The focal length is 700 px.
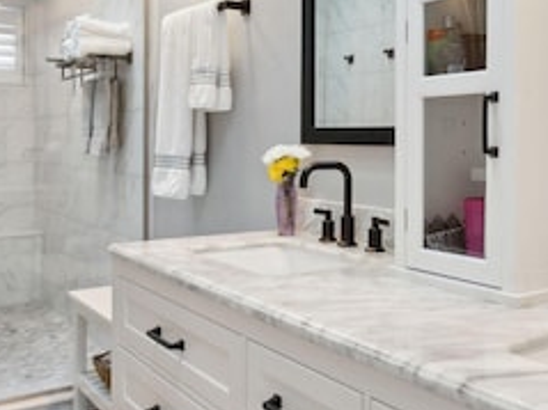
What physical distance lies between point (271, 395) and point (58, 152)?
3.20 meters

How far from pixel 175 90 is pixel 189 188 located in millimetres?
369

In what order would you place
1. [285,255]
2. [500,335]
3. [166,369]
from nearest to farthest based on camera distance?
[500,335] → [166,369] → [285,255]

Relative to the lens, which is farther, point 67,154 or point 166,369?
point 67,154

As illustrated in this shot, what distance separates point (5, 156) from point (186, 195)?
83.8 inches

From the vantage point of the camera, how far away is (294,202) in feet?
6.78

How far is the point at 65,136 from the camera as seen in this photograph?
13.1ft

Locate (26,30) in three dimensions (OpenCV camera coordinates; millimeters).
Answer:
(-1429, -1027, 4182)

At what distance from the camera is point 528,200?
118 centimetres

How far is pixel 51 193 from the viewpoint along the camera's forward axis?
4.21 meters

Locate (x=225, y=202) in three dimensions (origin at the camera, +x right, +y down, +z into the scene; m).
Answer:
(-0.17, -0.01, 2.58)

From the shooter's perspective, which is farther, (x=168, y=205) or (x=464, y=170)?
(x=168, y=205)

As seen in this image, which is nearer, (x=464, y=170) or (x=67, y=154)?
(x=464, y=170)

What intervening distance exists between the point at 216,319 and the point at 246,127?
1.23m

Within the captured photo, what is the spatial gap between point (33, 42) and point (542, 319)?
148 inches

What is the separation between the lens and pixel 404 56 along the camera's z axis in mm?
1398

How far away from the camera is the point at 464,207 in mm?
1310

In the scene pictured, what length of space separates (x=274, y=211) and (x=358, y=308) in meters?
1.14

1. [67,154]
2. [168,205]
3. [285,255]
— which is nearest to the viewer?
[285,255]

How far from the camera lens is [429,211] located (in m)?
1.37

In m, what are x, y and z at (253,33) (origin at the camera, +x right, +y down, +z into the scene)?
(-0.06, -0.59, 2.39)

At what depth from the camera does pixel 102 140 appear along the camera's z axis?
355 cm

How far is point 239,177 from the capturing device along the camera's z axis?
2.50 metres
